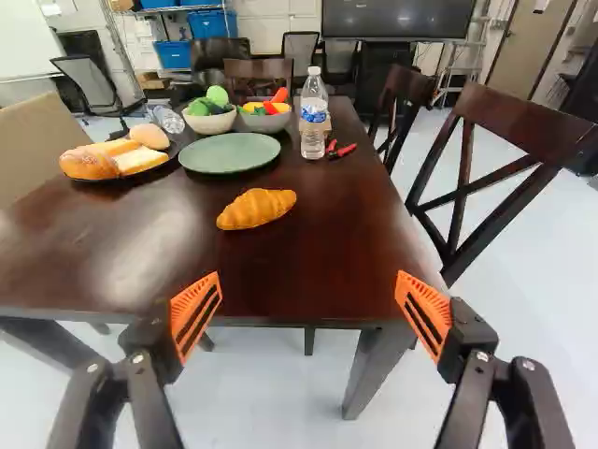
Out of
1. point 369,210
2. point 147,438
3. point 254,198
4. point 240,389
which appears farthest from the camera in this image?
point 240,389

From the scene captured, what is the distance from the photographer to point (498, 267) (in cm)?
119.6

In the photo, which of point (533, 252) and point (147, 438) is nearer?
point (147, 438)

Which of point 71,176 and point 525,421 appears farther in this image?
point 71,176

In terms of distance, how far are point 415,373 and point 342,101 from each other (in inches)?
46.86

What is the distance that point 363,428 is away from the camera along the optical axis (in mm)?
704

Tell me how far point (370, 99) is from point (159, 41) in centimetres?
281.8

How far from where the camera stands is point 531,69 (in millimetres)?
3465

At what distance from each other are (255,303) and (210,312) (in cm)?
10.2

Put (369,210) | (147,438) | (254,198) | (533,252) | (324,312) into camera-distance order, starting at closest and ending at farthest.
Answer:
1. (147,438)
2. (324,312)
3. (254,198)
4. (369,210)
5. (533,252)

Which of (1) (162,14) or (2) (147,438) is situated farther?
(1) (162,14)

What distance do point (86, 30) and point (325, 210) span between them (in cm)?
523.1

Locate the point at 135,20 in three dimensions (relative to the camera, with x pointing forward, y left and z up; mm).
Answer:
(2552, 2077, 2579)

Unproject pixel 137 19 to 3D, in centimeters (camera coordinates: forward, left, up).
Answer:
(254.7, 205.0, 258.4)

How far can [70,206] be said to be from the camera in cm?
41.0

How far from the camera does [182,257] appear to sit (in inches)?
12.44

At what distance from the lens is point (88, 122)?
3.39 metres

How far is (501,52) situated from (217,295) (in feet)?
17.43

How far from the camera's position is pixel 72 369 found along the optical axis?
452 millimetres

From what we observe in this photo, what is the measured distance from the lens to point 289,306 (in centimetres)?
26.0

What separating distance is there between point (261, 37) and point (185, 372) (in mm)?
3949

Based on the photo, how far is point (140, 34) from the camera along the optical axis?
268.7 centimetres

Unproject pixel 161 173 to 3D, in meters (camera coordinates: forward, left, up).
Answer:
(0.509, 0.339, 0.140)
